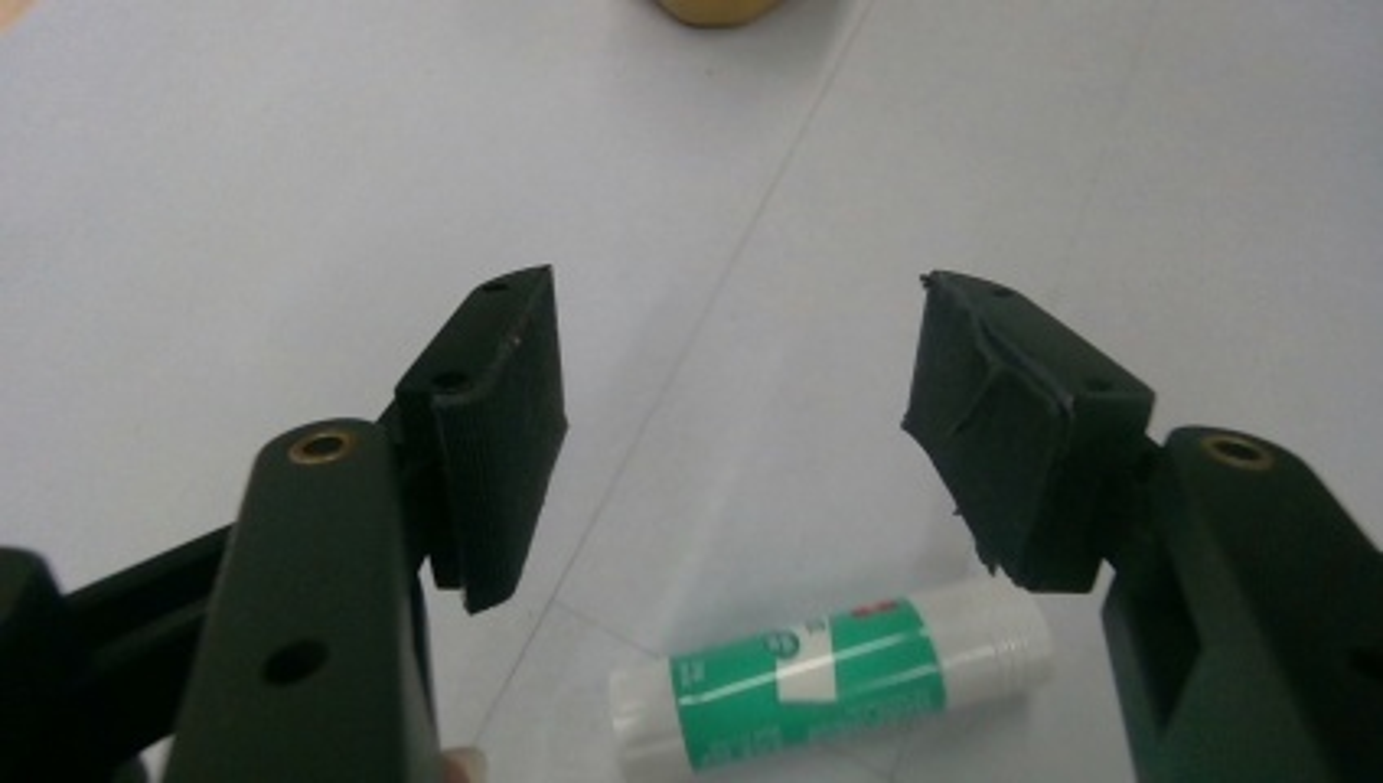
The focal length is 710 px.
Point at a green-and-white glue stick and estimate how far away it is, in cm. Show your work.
Location: (892, 660)
Endpoints: (617, 734), (1043, 622)
Apparent span = √((1043 - 617)² + (734 - 622)²) = 440 px
Real span ≈ 9.8 cm
Distance = focal length × real span / apparent span = 710 × 9.8 / 440 = 15.8 cm
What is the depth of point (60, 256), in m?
0.233
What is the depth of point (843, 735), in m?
0.169
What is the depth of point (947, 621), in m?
0.158
